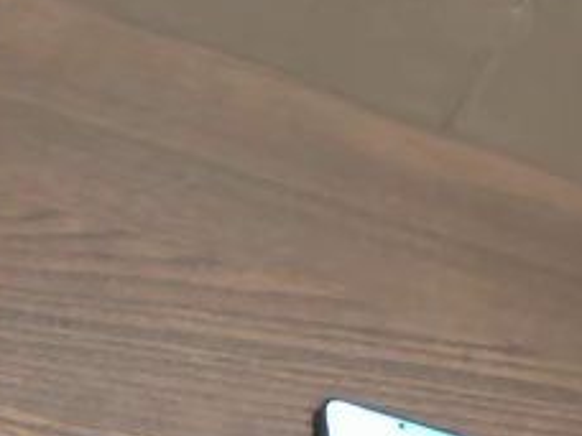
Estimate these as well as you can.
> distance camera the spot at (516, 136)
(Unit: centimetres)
70.7 centimetres
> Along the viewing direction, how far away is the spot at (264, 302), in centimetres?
40.8 centimetres
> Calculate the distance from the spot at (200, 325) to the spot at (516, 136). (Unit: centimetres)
42.1 centimetres
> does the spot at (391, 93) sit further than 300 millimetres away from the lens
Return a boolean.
true
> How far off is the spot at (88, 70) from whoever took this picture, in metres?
0.509 metres
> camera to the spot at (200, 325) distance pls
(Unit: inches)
14.7 inches
